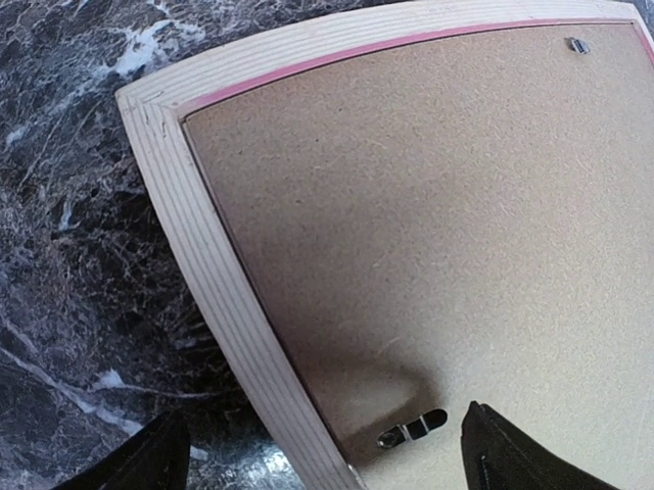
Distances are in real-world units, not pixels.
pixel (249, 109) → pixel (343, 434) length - 0.109m
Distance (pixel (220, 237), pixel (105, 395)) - 0.068m
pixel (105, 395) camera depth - 0.095m
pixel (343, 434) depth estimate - 0.104m
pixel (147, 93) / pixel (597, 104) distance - 0.200m
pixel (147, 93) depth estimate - 0.095m
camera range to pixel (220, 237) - 0.098m
